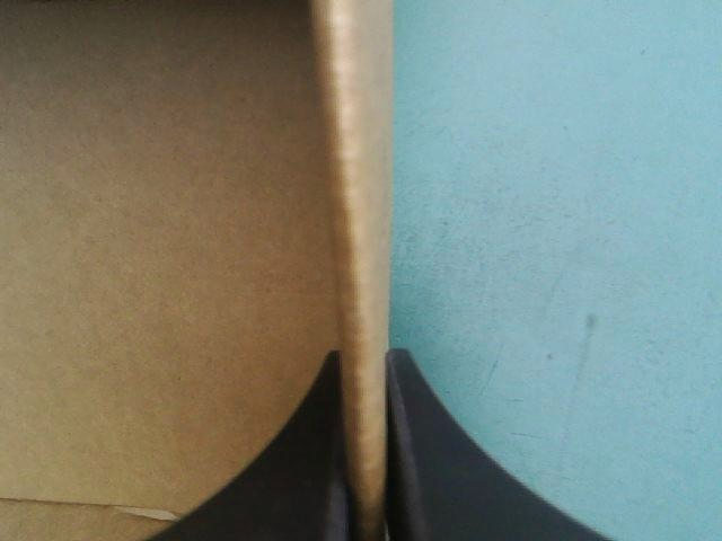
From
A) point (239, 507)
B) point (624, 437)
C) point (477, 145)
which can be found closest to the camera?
point (239, 507)

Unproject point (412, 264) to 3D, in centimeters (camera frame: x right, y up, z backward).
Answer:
(3.9, -1.5, -41.0)

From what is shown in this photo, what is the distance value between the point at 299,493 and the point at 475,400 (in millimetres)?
331

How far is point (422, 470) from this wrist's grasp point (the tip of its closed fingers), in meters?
0.047

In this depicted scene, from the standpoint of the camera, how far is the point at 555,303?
0.392m

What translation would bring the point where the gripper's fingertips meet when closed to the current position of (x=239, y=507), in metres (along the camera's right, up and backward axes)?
(-0.015, 0.001, 0.056)

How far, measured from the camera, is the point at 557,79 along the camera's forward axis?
1.435 ft

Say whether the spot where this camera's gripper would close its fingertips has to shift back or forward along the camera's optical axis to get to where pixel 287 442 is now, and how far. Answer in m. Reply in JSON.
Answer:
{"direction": "back", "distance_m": 0.039}

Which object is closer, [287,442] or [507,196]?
[287,442]

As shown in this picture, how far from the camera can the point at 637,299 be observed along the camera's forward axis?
38.7 centimetres

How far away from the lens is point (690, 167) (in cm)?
40.8

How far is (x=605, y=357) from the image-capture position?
14.93 inches

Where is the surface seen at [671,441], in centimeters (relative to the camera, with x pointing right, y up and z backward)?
(20.1, -12.7, -36.2)

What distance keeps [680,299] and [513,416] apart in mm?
140

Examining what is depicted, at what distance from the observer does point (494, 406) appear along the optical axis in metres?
0.378

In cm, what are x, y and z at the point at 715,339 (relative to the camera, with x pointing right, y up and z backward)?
(23.8, -6.4, -37.5)

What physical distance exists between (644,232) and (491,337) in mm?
133

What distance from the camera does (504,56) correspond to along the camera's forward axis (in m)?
0.447

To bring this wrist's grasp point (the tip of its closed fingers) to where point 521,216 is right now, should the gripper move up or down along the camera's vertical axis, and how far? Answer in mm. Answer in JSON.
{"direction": "up", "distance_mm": 52}

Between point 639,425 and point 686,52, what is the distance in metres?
0.283

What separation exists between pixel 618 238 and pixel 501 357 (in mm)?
121

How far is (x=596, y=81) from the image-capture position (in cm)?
43.4

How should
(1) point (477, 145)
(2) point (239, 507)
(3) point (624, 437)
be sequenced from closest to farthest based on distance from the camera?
(2) point (239, 507) → (3) point (624, 437) → (1) point (477, 145)

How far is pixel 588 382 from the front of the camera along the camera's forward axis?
376 mm

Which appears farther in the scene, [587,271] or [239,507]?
[587,271]

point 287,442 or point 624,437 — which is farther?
point 624,437

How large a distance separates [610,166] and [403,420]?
38.2 centimetres
